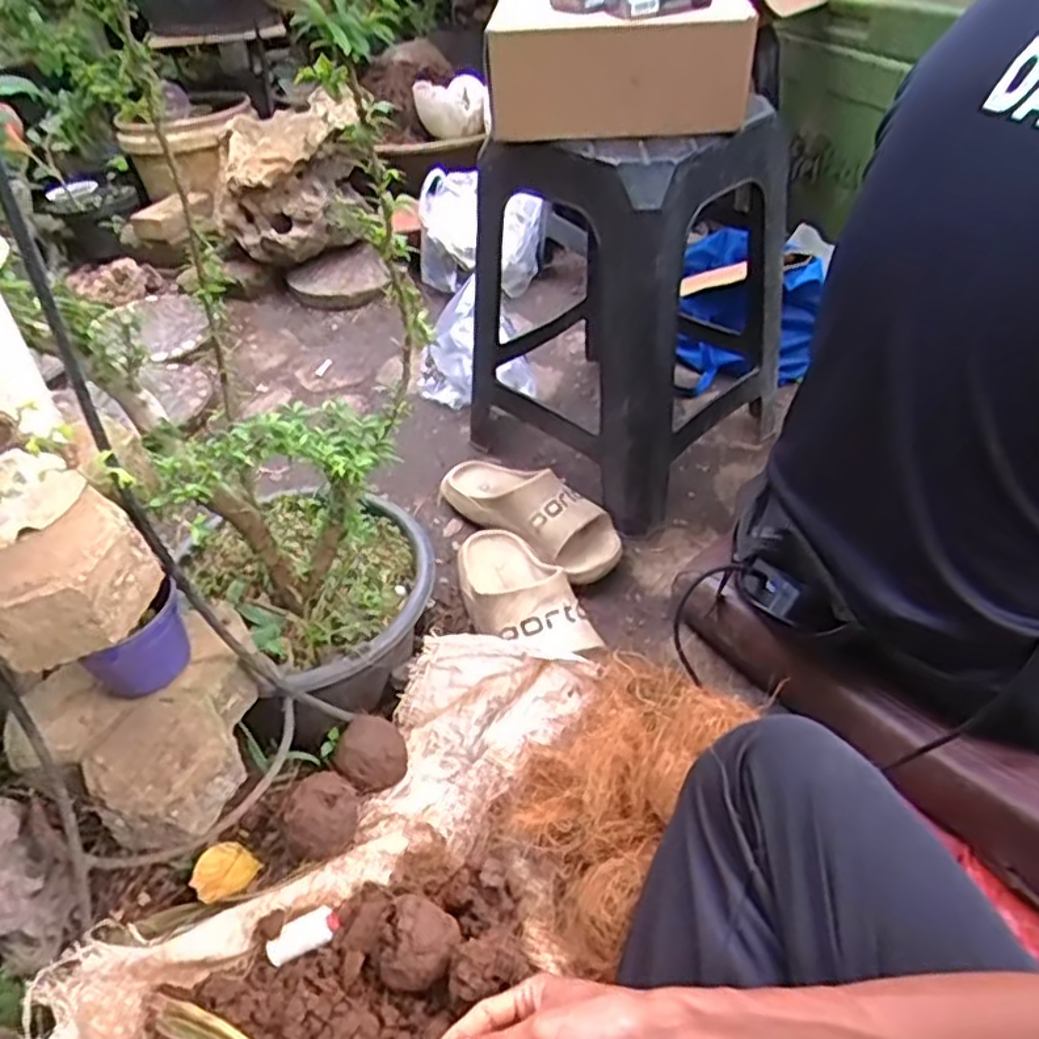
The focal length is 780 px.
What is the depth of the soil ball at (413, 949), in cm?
59.2
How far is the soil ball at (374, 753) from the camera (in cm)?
72.4
